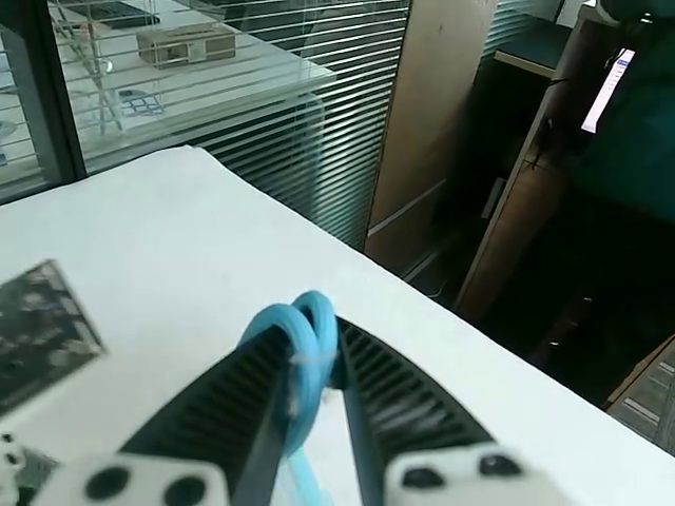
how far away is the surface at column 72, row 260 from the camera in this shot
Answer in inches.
22.5in
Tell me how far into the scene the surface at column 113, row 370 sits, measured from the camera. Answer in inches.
18.3in
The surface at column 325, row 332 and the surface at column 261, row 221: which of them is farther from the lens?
the surface at column 261, row 221
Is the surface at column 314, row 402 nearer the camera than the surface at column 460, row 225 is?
yes
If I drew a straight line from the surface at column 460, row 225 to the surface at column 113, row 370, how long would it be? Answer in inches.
66.7in
